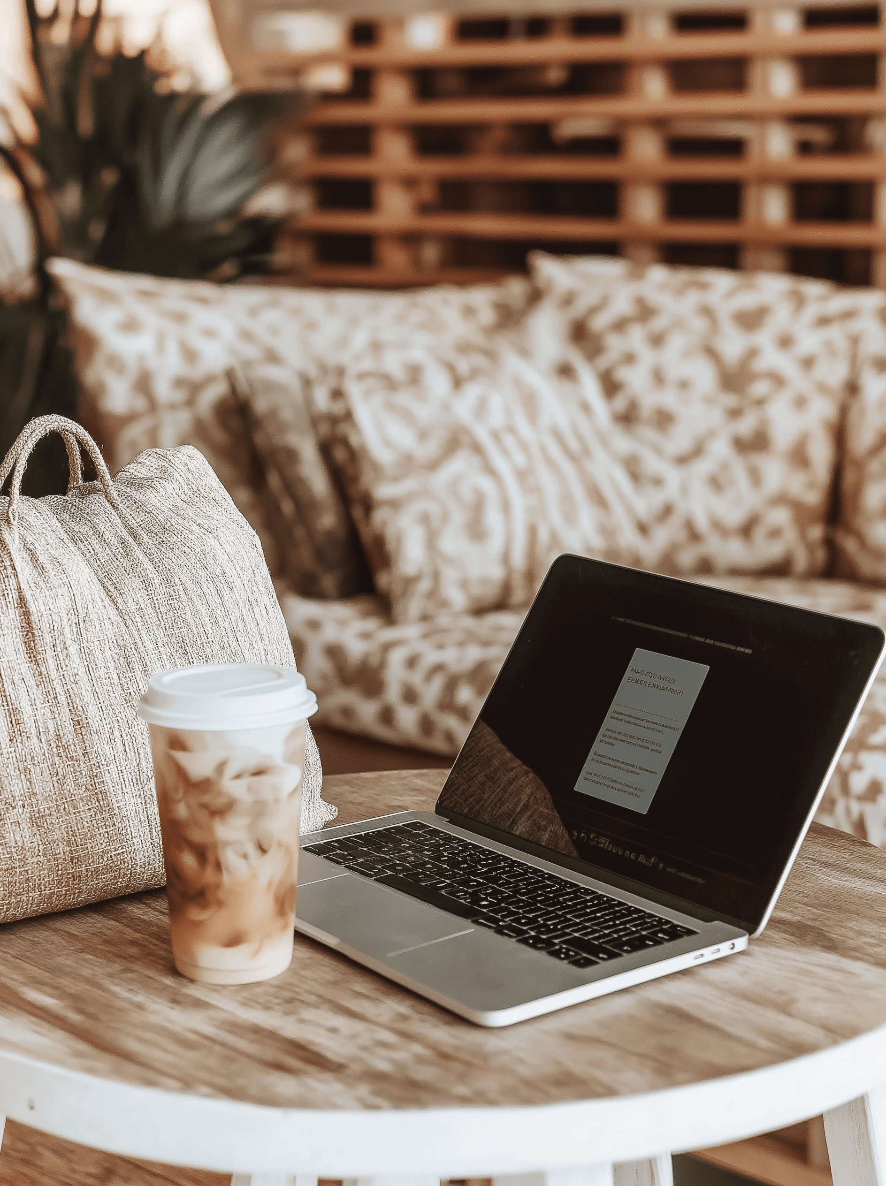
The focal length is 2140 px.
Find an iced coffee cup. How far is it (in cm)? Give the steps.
Pixel: (229, 812)
Endpoints: (227, 663), (234, 983)
Span in the image = sqrt((234 - 227)**2 + (983 - 663)**2) = 320 px
True span ~ 16.4 cm
Distance from the camera = focal length * true span / span in the image = 2140 * 16.4 / 320 = 109.7 cm
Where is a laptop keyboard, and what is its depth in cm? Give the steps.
Pixel: (500, 892)
Endpoints: (309, 846), (696, 931)
Span in the image = sqrt((696 - 309)**2 + (931 - 846)**2) = 396 px
True span ~ 22.6 cm
Distance from the camera = focal length * true span / span in the image = 2140 * 22.6 / 396 = 122.1 cm
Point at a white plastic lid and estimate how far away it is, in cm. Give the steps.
Pixel: (228, 696)
Endpoints: (140, 701), (313, 694)
Span in the image = sqrt((313 - 140)**2 + (701 - 694)**2) = 173 px
True span ~ 8.8 cm
Distance from the camera = focal length * true span / span in the image = 2140 * 8.8 / 173 = 108.9 cm
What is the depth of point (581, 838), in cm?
127.6
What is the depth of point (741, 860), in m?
1.20
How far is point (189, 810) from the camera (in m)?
1.09
